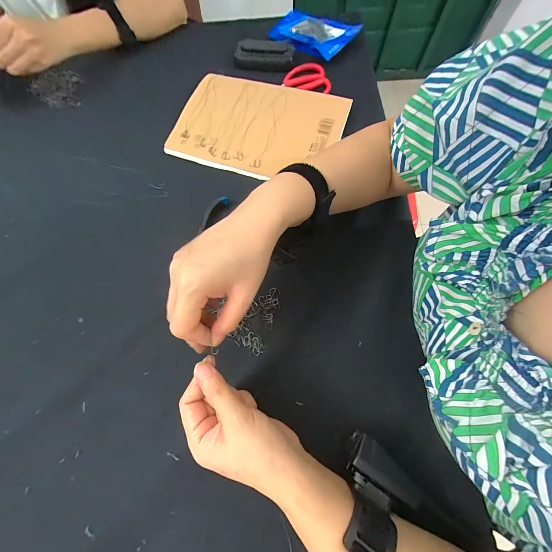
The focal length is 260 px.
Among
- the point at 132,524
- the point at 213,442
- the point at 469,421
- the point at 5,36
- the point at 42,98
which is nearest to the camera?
the point at 469,421

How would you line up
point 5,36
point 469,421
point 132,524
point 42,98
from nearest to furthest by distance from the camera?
1. point 469,421
2. point 132,524
3. point 5,36
4. point 42,98

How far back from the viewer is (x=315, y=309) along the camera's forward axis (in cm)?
34.1

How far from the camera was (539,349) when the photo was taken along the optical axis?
0.167 meters

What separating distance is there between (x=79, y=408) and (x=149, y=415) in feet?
0.265

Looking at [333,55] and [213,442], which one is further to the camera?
[333,55]

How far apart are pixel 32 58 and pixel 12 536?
635mm

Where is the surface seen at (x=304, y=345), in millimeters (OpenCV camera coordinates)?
(35, 86, 327)

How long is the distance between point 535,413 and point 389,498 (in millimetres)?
143

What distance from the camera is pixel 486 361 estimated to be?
0.604ft

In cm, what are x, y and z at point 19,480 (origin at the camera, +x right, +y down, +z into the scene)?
(-26.7, 21.3, 27.5)

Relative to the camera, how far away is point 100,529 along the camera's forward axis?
25.5cm

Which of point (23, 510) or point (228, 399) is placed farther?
point (23, 510)

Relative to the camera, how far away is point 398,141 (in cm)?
28.4

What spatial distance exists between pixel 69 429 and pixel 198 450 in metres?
0.179

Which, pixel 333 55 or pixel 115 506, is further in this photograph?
pixel 333 55

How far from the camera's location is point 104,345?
0.319 metres

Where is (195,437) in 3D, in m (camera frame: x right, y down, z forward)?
(-0.068, 0.137, 0.224)

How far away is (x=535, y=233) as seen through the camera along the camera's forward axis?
0.168 meters

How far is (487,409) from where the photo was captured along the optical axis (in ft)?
0.565

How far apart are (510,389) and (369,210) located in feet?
0.797

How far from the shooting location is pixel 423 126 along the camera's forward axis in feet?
0.804

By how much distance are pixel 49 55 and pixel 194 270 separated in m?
0.624
